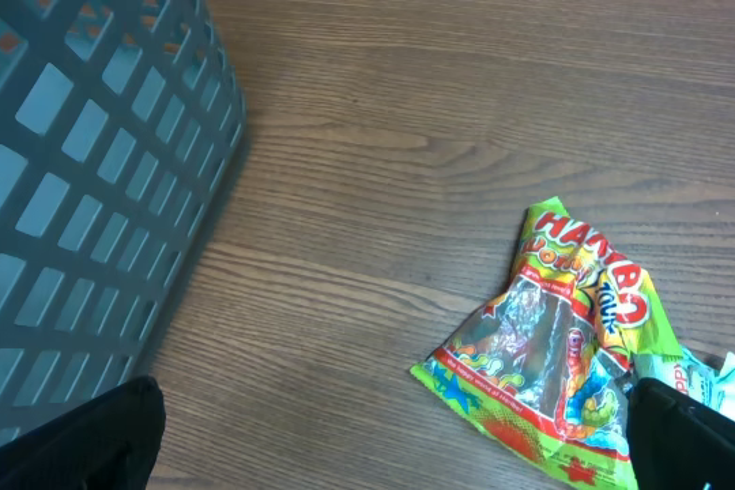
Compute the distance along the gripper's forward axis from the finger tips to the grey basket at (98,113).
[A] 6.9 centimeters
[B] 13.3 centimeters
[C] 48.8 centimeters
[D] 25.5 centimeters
[B] 13.3 centimeters

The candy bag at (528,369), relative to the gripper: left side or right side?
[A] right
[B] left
[A] right

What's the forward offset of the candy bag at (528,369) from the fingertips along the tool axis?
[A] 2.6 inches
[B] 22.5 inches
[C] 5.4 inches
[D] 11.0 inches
[C] 5.4 inches

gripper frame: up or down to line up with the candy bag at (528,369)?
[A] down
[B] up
[A] down

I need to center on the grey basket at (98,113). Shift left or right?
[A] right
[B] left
[B] left

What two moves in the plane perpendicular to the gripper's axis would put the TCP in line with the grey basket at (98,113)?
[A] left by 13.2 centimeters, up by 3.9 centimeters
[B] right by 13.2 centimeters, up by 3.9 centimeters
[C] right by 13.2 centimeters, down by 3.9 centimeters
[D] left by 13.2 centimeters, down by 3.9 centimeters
[A] left by 13.2 centimeters, up by 3.9 centimeters

